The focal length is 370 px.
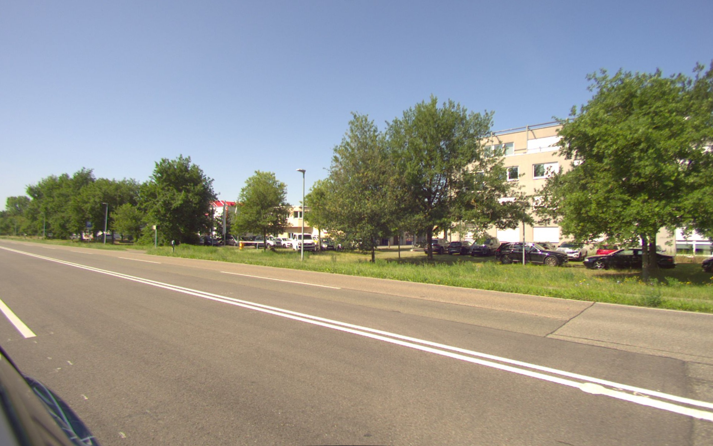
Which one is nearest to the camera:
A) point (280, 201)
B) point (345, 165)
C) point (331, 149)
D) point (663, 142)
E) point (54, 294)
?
point (54, 294)

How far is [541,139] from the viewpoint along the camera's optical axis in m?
40.7

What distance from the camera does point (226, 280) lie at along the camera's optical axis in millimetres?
11422

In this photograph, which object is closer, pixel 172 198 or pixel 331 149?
pixel 331 149

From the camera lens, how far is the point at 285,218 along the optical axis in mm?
32971

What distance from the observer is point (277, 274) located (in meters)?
14.0

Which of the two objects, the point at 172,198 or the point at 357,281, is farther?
the point at 172,198

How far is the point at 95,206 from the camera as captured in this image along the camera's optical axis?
5696 centimetres

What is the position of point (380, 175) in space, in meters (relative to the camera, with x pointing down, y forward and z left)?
(-3.09, 25.54, -2.06)

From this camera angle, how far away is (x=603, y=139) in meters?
15.7

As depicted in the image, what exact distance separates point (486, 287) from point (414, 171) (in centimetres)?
1538

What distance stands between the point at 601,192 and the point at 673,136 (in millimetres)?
3566

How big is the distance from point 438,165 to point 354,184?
6.15 m

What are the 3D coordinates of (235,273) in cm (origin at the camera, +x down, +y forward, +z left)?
(192, 1420, 443)

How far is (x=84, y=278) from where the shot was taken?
1147cm

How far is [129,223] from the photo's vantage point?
52238mm

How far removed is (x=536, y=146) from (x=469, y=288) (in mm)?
36185

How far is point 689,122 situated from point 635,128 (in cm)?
249

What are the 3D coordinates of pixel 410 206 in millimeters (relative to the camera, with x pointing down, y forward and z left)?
(-1006, 25701, -4143)

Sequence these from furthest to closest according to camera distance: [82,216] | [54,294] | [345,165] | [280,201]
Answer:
[82,216] → [280,201] → [345,165] → [54,294]

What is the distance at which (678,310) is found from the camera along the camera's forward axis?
25.9ft

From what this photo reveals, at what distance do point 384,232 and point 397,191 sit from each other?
270 cm
